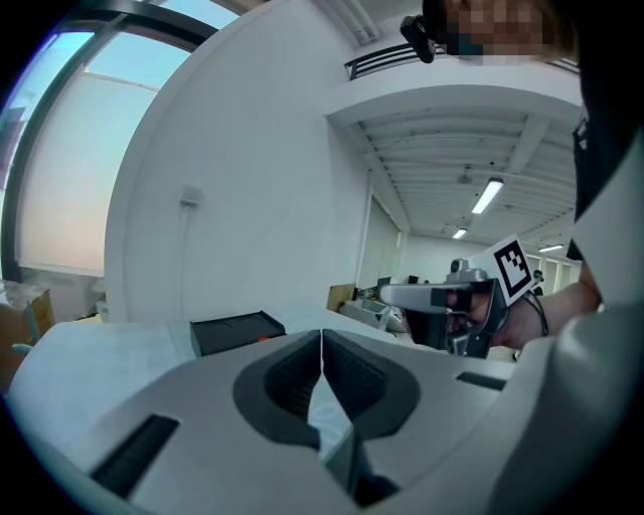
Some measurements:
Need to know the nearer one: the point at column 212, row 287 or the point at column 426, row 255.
The point at column 212, row 287
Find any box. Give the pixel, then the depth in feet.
column 233, row 330, 1.2 ft
